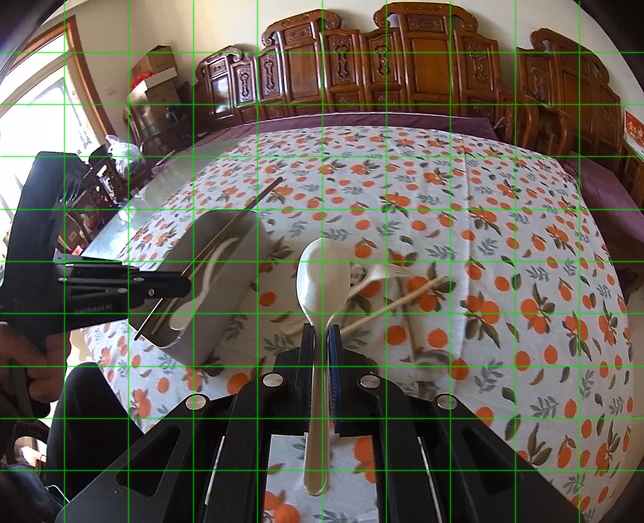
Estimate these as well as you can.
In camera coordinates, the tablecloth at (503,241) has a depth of 262 mm.
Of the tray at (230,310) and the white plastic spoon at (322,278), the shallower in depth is the white plastic spoon.
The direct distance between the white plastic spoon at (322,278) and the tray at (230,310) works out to 176 mm.
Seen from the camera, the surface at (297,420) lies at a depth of 65 mm.
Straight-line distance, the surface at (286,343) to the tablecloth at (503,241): 300 mm.
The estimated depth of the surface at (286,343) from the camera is 242 mm.
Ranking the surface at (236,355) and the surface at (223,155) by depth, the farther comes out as the surface at (223,155).
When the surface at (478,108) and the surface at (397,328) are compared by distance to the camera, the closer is the surface at (397,328).
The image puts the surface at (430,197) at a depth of 346 mm.
